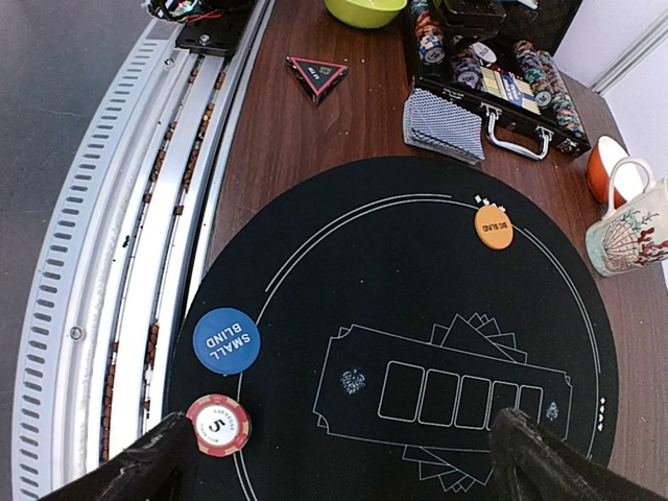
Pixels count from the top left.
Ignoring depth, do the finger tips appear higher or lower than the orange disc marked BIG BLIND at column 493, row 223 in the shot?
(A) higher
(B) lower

(B) lower

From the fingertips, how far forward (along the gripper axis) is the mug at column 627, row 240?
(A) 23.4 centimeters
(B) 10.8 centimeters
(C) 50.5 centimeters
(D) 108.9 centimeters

(A) 23.4 centimeters

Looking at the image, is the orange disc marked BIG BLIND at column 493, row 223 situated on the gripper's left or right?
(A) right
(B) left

(A) right

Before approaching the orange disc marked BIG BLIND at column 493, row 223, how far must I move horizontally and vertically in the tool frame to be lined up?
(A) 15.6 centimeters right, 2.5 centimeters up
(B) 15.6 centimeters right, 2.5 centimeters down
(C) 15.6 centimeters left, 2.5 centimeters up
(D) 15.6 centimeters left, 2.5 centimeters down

(B) 15.6 centimeters right, 2.5 centimeters down

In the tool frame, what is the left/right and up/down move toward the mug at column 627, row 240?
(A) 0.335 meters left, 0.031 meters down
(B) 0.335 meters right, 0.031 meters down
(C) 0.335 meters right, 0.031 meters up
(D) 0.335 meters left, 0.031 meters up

(B) 0.335 meters right, 0.031 meters down

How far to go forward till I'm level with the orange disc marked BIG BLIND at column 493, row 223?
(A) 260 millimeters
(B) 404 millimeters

(A) 260 millimeters

